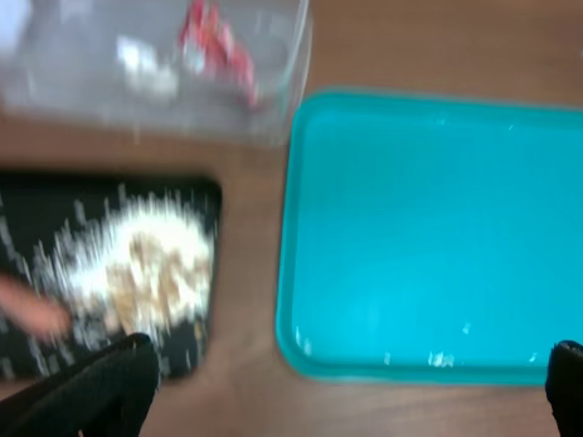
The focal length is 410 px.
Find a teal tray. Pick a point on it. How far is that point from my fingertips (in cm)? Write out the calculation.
Where the fingertips would meet: pixel (349, 356), depth ≈ 9.5 cm
Teal tray: pixel (479, 223), depth ≈ 43.8 cm
Forward = object depth − fingertip depth = 43.8 − 9.5 = 34.3 cm
Right of the fingertips ≈ 13.5 cm
Down from the fingertips ≈ -2.1 cm
Distance = √(forward² + right² + down²) = √(34.3² + 13.5² + (-2.1)²) = 36.9 cm
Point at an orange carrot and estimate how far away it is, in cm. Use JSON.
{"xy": [6, 297], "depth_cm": 35.9}
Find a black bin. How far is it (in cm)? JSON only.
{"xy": [25, 223], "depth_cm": 38.5}
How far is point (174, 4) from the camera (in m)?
0.500
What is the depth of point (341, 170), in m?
0.443
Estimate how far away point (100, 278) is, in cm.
37.3
